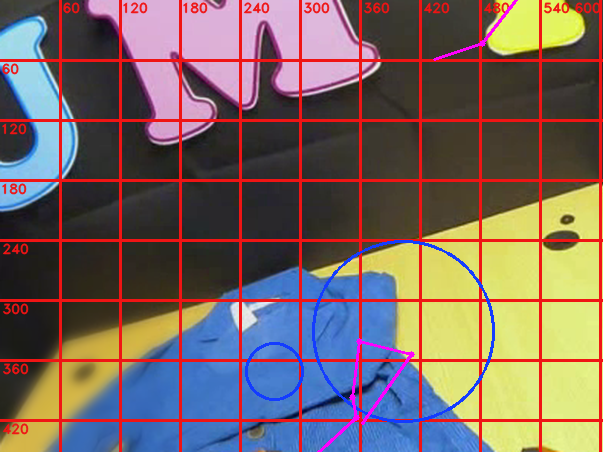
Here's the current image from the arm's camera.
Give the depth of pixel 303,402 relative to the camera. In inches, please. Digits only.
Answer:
20.4
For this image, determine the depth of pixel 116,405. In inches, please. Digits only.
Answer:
26.1
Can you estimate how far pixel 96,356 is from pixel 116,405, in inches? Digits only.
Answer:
8.3
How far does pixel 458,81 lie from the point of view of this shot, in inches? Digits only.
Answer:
25.9
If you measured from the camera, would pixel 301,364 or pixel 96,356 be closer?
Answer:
pixel 301,364
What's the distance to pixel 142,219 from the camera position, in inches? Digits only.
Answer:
31.0
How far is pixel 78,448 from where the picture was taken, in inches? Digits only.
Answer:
23.5
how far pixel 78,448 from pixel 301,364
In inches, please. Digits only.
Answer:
14.8
